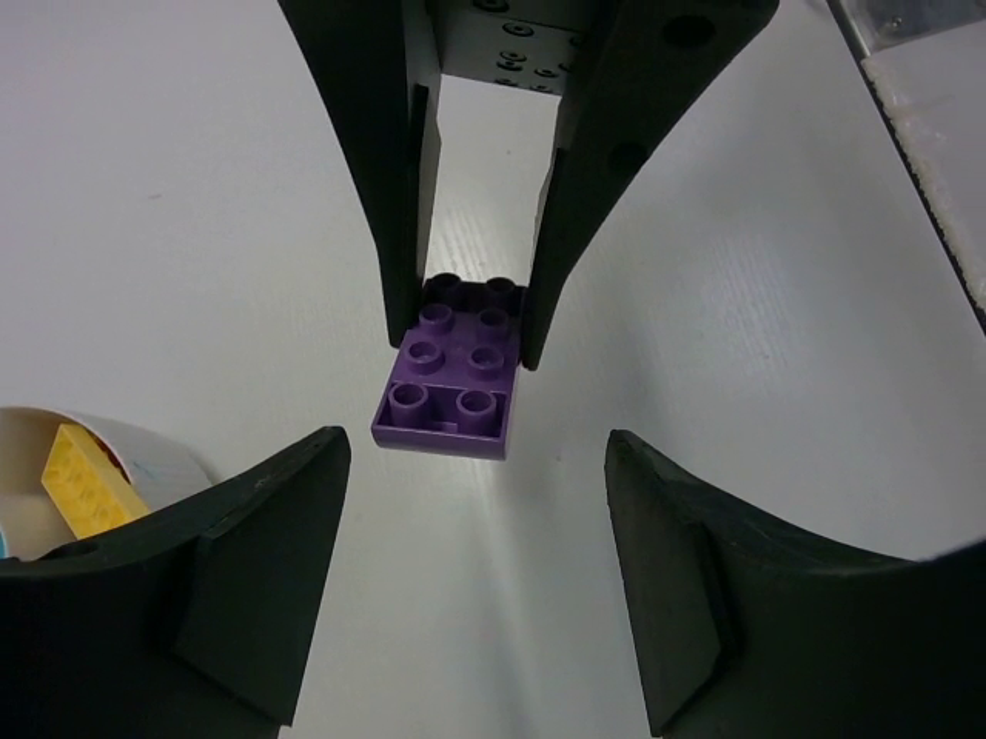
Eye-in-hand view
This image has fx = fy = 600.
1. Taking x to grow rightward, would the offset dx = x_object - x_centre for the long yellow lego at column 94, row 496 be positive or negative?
Negative.
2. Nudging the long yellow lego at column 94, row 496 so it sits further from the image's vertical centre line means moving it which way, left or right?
Left.
